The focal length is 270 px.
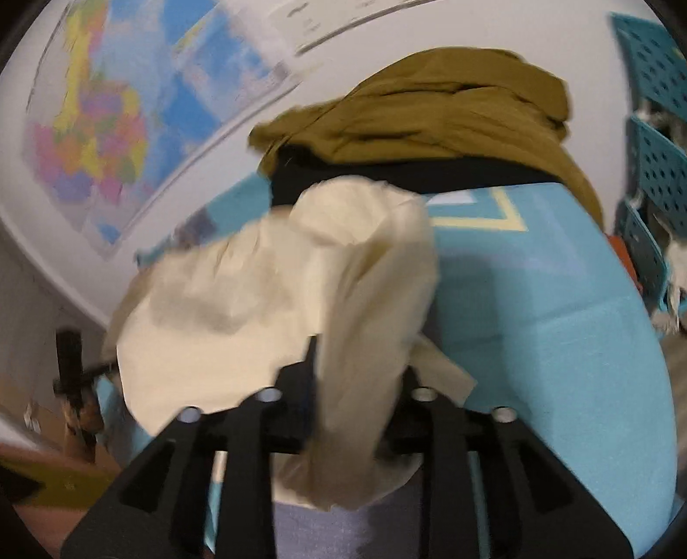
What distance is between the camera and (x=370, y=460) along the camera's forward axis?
3.02 inches

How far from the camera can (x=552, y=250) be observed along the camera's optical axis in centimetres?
13.4

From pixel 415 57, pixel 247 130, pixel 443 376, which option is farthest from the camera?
pixel 247 130

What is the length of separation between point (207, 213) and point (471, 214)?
535 millimetres

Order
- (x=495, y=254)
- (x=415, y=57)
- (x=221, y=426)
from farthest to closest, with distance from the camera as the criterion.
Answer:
(x=415, y=57) > (x=495, y=254) > (x=221, y=426)

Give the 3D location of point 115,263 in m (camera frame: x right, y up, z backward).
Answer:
(-0.844, 0.058, -0.724)

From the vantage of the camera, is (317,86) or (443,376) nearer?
(443,376)

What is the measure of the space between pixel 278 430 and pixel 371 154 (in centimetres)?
26.7

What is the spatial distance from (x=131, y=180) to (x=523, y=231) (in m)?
0.747

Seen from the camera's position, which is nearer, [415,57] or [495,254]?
[495,254]

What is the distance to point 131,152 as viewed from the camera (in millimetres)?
412

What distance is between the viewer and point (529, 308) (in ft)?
0.403

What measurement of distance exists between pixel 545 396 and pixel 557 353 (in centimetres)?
2.3

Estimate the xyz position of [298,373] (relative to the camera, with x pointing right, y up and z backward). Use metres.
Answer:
(-0.016, -0.032, -0.088)

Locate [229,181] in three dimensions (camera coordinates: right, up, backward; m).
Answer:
(-0.231, 0.198, -0.485)

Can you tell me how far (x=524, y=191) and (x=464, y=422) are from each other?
19.7 cm

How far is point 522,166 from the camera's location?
7.19 inches

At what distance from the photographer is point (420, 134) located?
0.737 ft

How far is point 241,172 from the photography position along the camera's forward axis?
469 millimetres

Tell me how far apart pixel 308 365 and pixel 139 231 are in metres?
0.791

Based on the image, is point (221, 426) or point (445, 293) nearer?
point (221, 426)

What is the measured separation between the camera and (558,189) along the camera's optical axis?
0.158 m

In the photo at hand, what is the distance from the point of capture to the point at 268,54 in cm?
29.6
